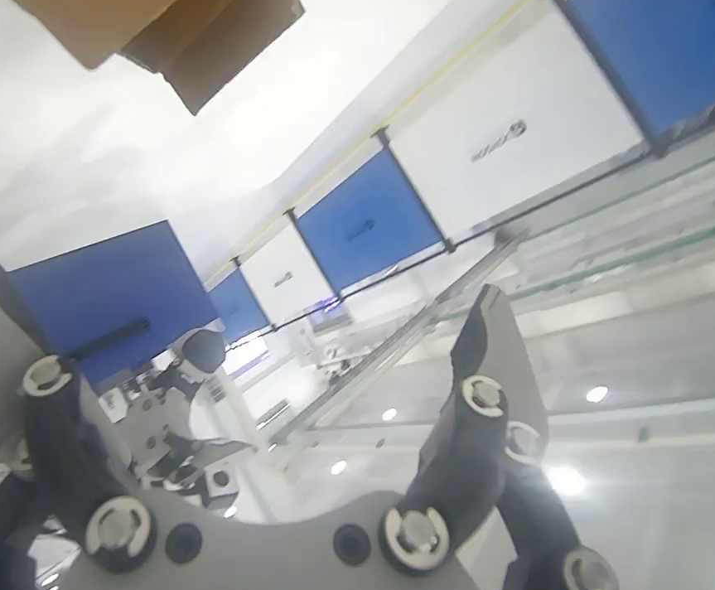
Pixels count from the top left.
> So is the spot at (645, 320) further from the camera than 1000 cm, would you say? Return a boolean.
False
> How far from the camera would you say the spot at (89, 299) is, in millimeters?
541 mm.
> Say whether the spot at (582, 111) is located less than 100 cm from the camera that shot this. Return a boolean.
False
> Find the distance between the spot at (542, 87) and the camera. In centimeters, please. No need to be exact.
257 cm.
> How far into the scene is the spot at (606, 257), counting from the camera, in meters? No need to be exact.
5.43 m.
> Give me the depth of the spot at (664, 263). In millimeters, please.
4999 mm.
